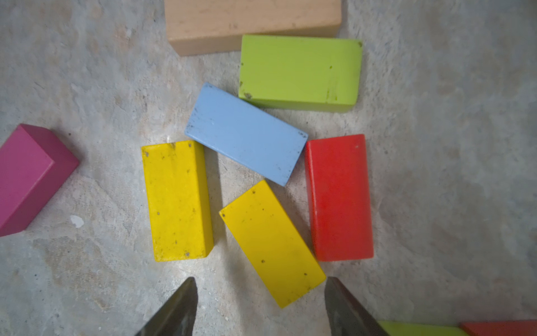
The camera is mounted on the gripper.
Q1. In a 1x2 grid whose cells are indexed by decreasing x, which cell contains the pink block located at <38, 162>, column 1 or column 0? Answer in JSON.
A1. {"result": "column 1"}

Q2. Someone faces the lens and wants the pink block located at <38, 162>. Starting from the red block located at <336, 156>, which way should they reach, their right or left? Answer in JSON.
A2. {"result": "right"}

Q3. In a NumPy image array indexed as img[row, col] with row 0 at the top, is the row index of the lime-green block located at <297, 72> larger than that of the red block located at <336, 156>? Answer in JSON.
A3. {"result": "no"}

